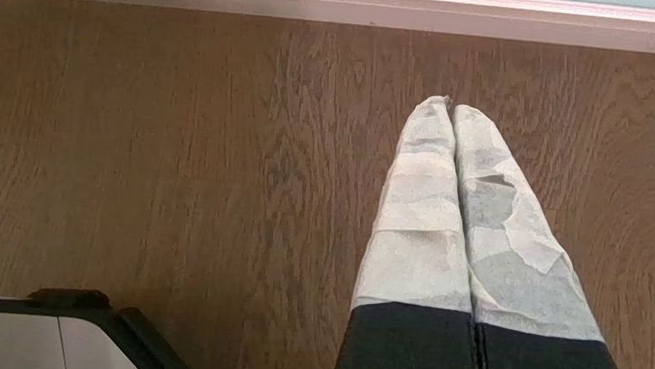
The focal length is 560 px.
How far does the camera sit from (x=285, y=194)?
694 mm

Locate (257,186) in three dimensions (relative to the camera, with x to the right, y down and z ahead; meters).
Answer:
(-0.082, 0.001, 0.698)

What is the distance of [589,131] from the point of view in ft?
2.184

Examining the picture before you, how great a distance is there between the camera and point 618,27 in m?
0.635

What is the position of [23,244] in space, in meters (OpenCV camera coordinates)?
(-0.356, 0.069, 0.715)

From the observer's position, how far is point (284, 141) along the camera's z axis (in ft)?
2.305

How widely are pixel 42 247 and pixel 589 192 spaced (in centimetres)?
66.4

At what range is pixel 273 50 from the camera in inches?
28.36

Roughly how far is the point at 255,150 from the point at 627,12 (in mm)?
478

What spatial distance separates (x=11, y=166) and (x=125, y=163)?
5.44 inches

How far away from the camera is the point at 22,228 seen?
0.718m

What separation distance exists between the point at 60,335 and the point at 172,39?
418 millimetres

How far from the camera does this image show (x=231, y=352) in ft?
2.211

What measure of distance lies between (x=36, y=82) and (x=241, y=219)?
316 mm

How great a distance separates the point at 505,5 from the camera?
24.79 inches

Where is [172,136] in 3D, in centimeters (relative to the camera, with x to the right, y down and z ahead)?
(-18.8, -6.0, 71.8)

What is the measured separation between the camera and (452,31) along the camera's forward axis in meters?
0.696

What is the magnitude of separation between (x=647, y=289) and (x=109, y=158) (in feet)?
2.215
